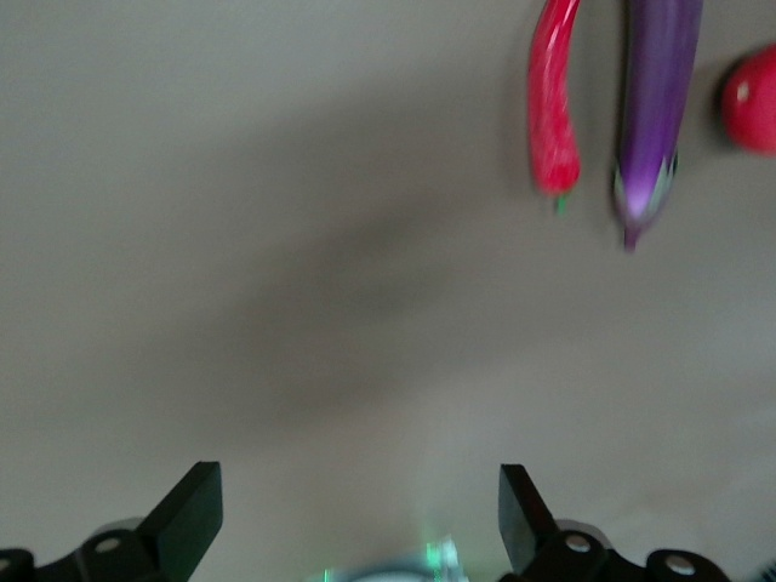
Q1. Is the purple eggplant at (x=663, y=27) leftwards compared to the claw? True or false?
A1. false

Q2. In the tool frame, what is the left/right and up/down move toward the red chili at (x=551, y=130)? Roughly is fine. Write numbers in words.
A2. twelve centimetres right, then sixteen centimetres up

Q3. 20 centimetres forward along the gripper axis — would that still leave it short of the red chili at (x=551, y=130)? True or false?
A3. false

